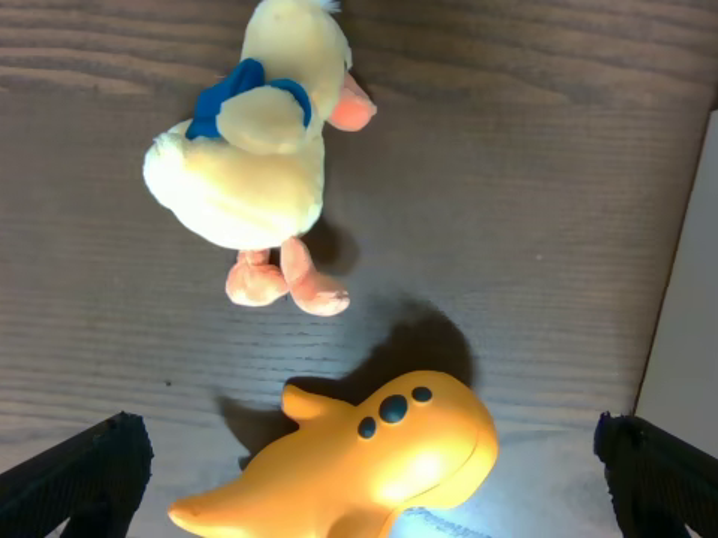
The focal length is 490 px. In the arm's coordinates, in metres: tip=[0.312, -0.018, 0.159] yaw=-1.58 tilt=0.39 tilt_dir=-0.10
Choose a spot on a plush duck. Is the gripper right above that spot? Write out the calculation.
Plush duck: pixel (256, 135)
Where the gripper would land: (358, 311)
Offset right in the image ≈ -0.039 m
Offset up in the image ≈ 0.078 m
Image right, in the arm's axes = (cos(yaw), sin(yaw)) = (cos(-1.58), sin(-1.58)) = (-0.009, -1.000)
Image up, in the arm's axes = (-sin(yaw), cos(yaw)) = (1.000, -0.009)
Move = offset right × image right + offset up × image up = -0.039 × (-0.009, -1.000) + 0.078 × (1.000, -0.009) = (0.078, 0.038) m
New position = tip + move = (0.312, -0.018) + (0.078, 0.038) = (0.390, 0.020) m
Length of the move = √(0.078² + 0.038²) = 0.087 m
Lined up (within 0.02 m)? 0.087 ≥ 0.02, so no
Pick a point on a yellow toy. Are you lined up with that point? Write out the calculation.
Yellow toy: pixel (383, 447)
Where the gripper would land: (358, 311)
Offset right in the image ≈ 0.011 m
Offset up in the image ≈ -0.052 m
Image right, in the arm's axes = (cos(yaw), sin(yaw)) = (cos(-1.58), sin(-1.58)) = (-0.009, -1.000)
Image up, in the arm's axes = (-sin(yaw), cos(yaw)) = (1.000, -0.009)
Move = offset right × image right + offset up × image up = 0.011 × (-0.009, -1.000) + (-0.052) × (1.000, -0.009) = (-0.052, -0.011) m
New position = tip + move = (0.312, -0.018) + (-0.052, -0.011) = (0.260, -0.029) m
Length of the move = √((-0.052)² + (-0.011)²) = 0.053 m
Lined up (within 0.02 m)? 0.053 ≥ 0.02, so no
